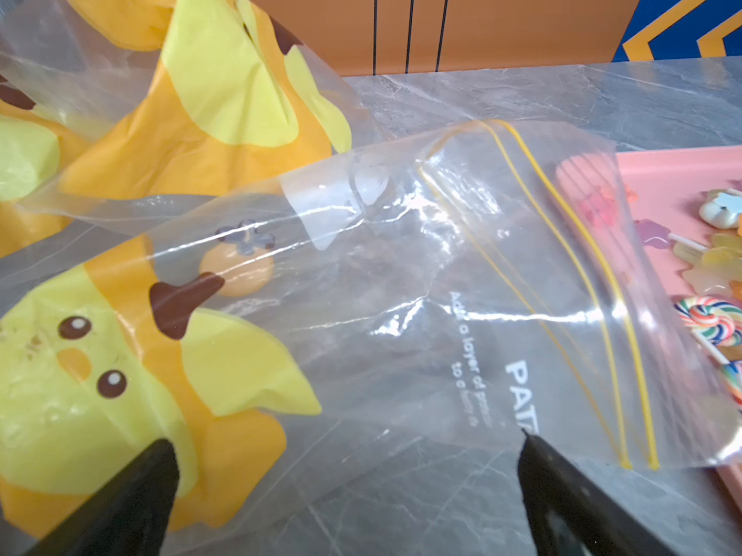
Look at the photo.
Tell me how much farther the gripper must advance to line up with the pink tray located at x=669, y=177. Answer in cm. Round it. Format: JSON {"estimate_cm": 19}
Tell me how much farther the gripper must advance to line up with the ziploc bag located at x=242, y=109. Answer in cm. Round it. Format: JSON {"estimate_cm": 6}
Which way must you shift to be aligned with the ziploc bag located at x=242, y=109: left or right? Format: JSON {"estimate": "left"}
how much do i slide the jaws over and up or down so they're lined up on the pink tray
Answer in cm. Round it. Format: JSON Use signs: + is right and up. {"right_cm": 23, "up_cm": 2}
